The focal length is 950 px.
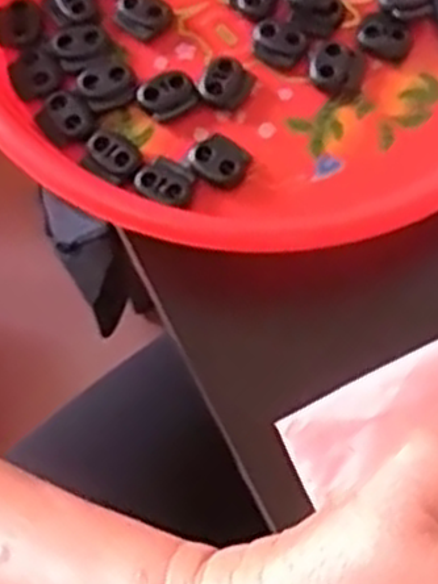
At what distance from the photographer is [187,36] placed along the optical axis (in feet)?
1.251

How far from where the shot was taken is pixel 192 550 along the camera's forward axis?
0.860 ft

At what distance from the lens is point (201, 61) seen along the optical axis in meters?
0.379

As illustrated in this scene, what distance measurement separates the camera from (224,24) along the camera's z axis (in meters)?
0.384

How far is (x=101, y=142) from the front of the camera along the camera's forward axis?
14.19 inches

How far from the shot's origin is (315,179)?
35.5cm

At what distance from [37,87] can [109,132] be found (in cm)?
3.3

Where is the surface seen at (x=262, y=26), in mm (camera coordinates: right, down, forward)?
(18, -103, 375)

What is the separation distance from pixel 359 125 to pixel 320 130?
0.016m

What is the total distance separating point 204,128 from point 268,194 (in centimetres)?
3.6

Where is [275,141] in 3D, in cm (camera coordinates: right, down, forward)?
(2.2, -5.7, 36.4)

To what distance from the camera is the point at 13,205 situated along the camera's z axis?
1.221 m

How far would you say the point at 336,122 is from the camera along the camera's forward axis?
1.195 feet

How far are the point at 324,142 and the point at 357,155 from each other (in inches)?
0.53

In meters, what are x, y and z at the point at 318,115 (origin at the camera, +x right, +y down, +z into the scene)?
(0.039, -0.068, 0.365)

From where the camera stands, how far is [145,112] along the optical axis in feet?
1.201
